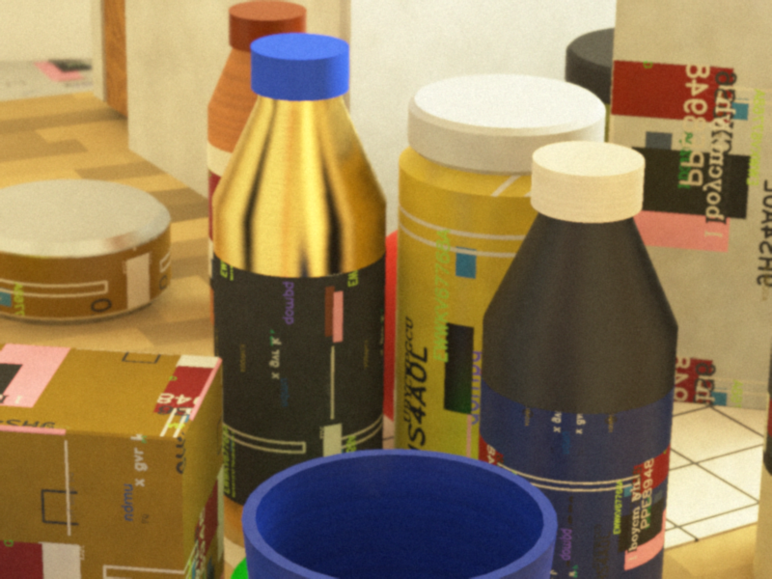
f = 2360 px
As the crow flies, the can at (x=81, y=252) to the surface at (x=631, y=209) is 13 inches.
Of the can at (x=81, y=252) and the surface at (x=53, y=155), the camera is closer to the can at (x=81, y=252).
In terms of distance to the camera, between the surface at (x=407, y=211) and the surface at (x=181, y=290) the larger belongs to the surface at (x=181, y=290).
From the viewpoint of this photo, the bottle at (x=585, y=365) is 25 inches away.
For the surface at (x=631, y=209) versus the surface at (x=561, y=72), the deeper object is the surface at (x=561, y=72).
